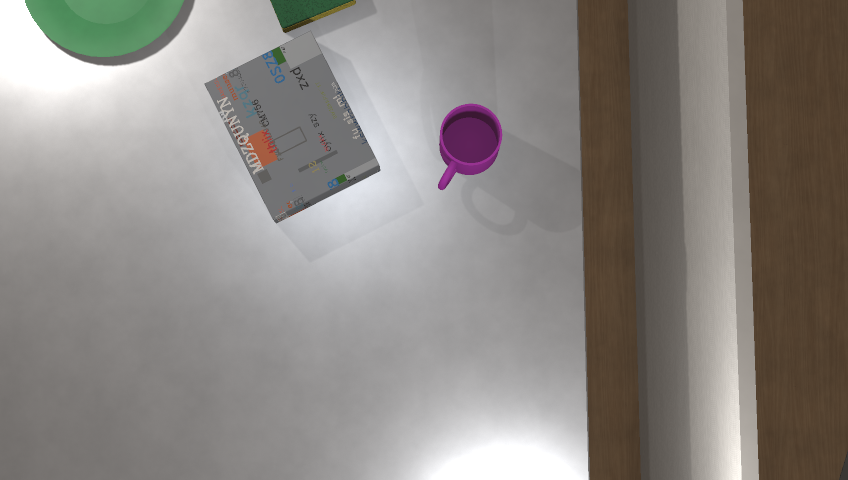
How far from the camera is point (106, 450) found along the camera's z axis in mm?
2345

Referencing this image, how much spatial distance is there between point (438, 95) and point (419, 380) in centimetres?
38.0

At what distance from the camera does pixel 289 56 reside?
91.83 inches

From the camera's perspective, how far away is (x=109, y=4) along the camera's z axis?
7.864 feet

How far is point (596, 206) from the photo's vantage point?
10.121 ft

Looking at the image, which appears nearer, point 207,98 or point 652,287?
point 207,98

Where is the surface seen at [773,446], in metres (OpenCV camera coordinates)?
(0.595, 0.352, 3.046)

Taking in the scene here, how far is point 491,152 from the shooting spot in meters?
2.378

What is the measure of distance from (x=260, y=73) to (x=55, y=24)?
292 mm

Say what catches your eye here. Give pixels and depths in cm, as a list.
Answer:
- box (293, 127): 232.4 cm

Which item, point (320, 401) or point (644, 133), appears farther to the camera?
point (644, 133)

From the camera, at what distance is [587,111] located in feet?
10.172

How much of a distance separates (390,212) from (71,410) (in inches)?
19.43

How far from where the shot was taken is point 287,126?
2.324 m

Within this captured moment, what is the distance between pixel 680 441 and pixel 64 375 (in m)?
0.874

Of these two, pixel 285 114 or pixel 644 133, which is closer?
pixel 285 114

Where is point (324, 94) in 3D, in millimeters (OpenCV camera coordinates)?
(-129, -189, 2328)

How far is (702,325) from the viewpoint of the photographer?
2347 mm
